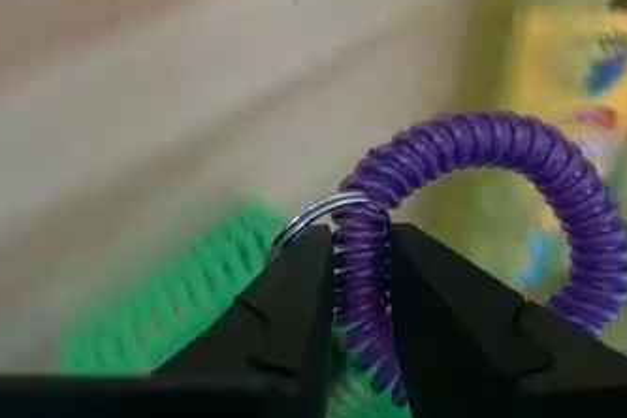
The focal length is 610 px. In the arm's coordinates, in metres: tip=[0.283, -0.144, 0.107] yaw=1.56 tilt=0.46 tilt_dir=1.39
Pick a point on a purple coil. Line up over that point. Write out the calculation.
Purple coil: at (466, 140)
Going straight down, the gripper lands at: (362, 245)
Gap right in the picture ≈ 0.021 m
Gap up in the picture ≈ 0.017 m
Picture right, in the arm's axes = (cos(yaw), sin(yaw)) = (cos(1.56), sin(1.56)) = (0.011, 1.000)
Picture up, in the arm's axes = (-sin(yaw), cos(yaw)) = (-1.000, 0.011)
Move = gap right · picture right + gap up · picture up = 0.021 · (0.011, 1.000) + 0.017 · (-1.000, 0.011) = (-0.017, 0.021) m
New position = tip + move = (0.283, -0.144) + (-0.017, 0.021) = (0.266, -0.123) m
Length of the move = √((-0.017)² + 0.021²) = 0.027 m
Already lined up (within 0.02 m)? 0.027 ≥ 0.02, so no
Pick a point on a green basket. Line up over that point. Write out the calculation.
Green basket: at (202, 275)
Going straight down, the gripper lands at: (362, 245)
Gap right in the picture ≈ -0.006 m
Gap up in the picture ≈ -0.068 m
Picture right, in the arm's axes = (cos(yaw), sin(yaw)) = (cos(1.56), sin(1.56)) = (0.011, 1.000)
Picture up, in the arm's axes = (-sin(yaw), cos(yaw)) = (-1.000, 0.011)
Move = gap right · picture right + gap up · picture up = -0.006 · (0.011, 1.000) + (-0.068) · (-1.000, 0.011) = (0.068, -0.007) m
New position = tip + move = (0.283, -0.144) + (0.068, -0.007) = (0.351, -0.151) m
Length of the move = √(0.068² + (-0.007)²) = 0.068 m
Already lined up (within 0.02 m)? 0.068 ≥ 0.02, so no
